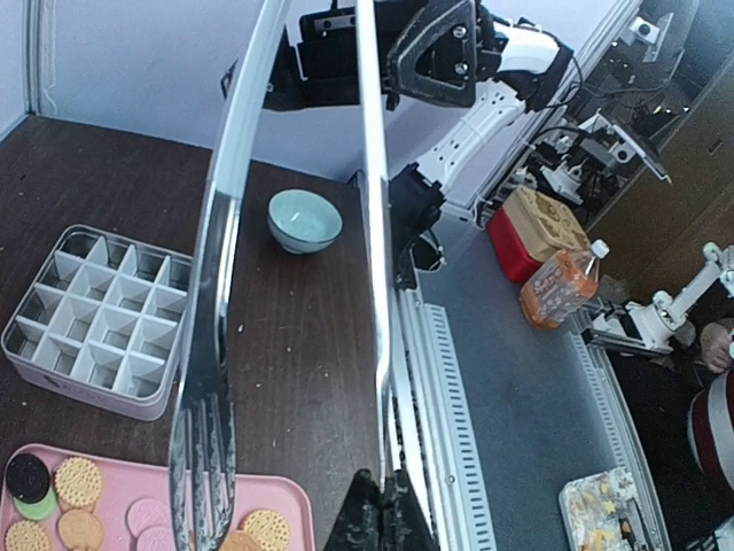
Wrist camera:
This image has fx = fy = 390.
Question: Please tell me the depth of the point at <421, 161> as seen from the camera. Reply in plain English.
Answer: Around 0.552 m.

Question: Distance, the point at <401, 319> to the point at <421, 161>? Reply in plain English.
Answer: It comes to 0.237 m.

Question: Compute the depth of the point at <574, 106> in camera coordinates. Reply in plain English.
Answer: The camera is 0.638 m from the point at <574, 106>.

